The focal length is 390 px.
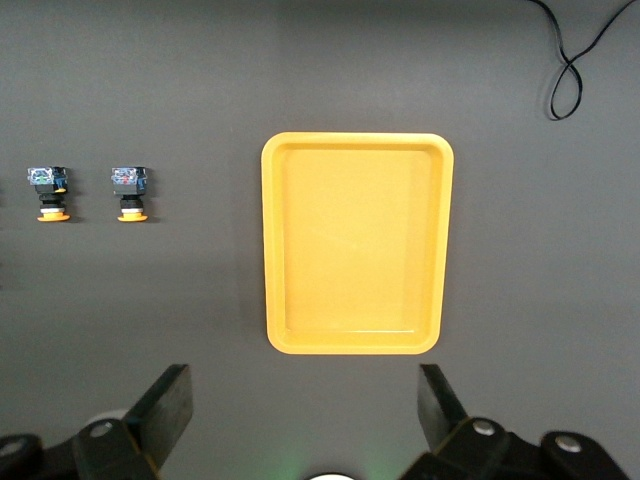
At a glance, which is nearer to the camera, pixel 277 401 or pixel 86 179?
pixel 86 179

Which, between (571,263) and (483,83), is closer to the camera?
(483,83)

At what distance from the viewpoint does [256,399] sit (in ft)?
2.145

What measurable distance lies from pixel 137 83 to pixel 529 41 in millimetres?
545

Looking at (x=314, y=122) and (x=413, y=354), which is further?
(x=413, y=354)

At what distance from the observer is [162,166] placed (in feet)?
1.853

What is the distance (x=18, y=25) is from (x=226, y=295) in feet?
1.533

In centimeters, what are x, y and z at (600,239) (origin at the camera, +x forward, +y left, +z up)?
(58.7, -42.5, 0.3)

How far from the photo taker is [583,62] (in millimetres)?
529

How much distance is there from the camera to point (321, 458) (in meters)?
0.681

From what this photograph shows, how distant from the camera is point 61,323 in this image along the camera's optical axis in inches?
24.51

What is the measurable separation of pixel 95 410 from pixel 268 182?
19.86 inches

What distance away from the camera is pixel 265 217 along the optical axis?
54.8cm

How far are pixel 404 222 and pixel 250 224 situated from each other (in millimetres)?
231

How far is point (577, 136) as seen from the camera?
0.552m

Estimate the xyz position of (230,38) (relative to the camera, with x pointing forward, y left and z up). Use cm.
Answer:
(52.4, 12.6, 27.7)

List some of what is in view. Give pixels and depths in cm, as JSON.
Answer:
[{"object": "yellow tray", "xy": [355, 244], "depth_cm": 58.7}]

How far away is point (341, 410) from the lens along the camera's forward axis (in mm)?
658
